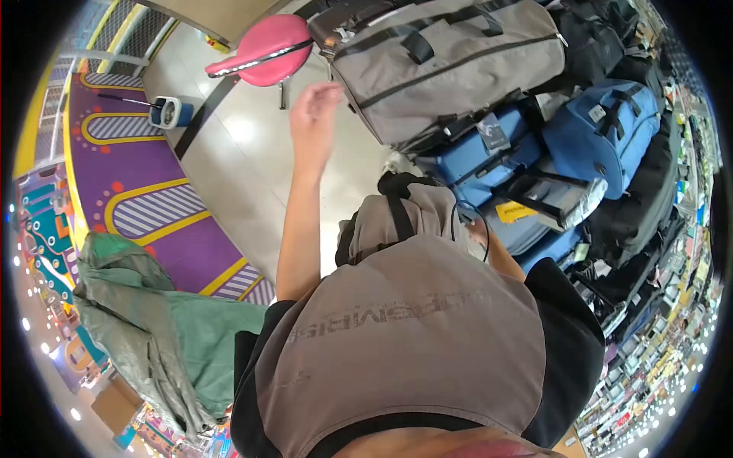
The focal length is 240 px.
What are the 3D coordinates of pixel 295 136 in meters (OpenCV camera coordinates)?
(-0.100, -0.123, 0.291)

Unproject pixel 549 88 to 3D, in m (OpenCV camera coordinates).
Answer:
(0.692, -0.538, 0.580)

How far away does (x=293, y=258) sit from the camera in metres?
0.346

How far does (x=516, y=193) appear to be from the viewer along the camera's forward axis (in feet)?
2.473

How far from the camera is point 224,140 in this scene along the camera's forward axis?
4.644ft

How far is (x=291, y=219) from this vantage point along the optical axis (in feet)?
1.081

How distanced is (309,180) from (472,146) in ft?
2.168

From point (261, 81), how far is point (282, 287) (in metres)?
0.880

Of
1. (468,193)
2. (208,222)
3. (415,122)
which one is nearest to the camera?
(415,122)

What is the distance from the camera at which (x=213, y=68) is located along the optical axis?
59.0 centimetres

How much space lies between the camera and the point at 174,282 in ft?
2.995

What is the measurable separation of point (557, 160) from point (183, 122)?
8.024ft

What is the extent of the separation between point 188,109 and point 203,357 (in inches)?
74.43

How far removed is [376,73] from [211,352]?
1.184 m

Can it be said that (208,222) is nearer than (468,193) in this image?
No

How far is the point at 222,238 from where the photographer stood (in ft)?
5.098

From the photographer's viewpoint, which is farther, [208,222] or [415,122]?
[208,222]

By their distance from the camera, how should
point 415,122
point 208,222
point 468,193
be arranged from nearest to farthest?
point 415,122
point 468,193
point 208,222

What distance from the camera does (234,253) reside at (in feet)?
5.461

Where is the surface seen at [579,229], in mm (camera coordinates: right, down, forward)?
(1032, 10, 811)

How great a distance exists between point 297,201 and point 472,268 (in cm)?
25.5

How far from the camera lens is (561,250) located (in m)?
0.846
